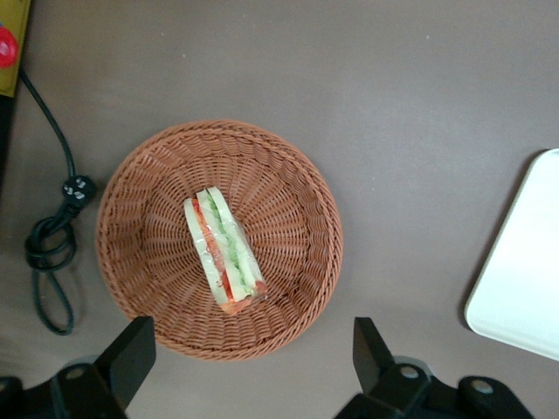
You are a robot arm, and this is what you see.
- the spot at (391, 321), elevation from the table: 0.000 meters
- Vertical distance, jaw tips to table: 0.291 meters
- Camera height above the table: 0.444 meters
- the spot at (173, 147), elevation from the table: 0.046 meters
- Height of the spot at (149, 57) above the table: 0.000 meters
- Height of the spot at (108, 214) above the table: 0.056 meters
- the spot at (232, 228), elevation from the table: 0.071 meters
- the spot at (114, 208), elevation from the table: 0.049 meters
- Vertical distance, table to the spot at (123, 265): 0.038 meters
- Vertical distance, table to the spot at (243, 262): 0.101 meters
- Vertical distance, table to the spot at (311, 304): 0.053 meters
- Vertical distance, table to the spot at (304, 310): 0.052 meters
